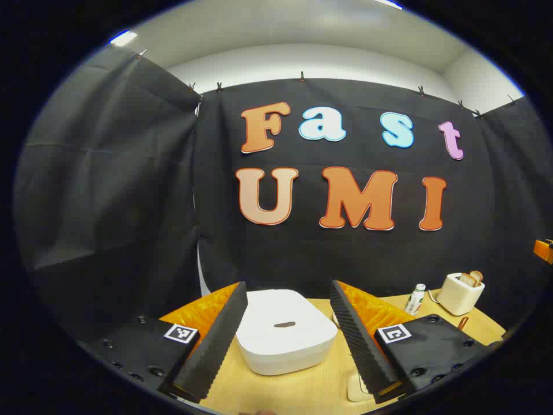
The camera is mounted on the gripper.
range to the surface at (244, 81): 0.921 m
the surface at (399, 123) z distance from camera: 0.703 m
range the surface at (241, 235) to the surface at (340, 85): 1.107 m
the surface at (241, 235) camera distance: 0.939 m
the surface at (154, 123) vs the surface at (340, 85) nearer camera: The surface at (154, 123)
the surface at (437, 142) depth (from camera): 0.642 m
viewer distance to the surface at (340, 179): 0.789 m
